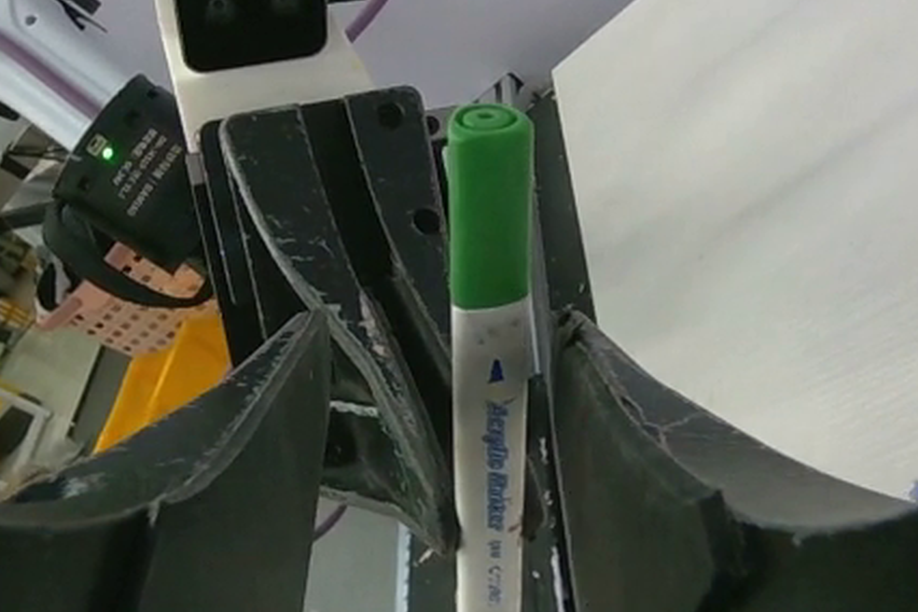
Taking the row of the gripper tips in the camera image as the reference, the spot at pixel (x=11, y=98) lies above it.
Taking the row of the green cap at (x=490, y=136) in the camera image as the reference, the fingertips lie below it.
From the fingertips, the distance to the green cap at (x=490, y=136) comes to 4.7 cm.
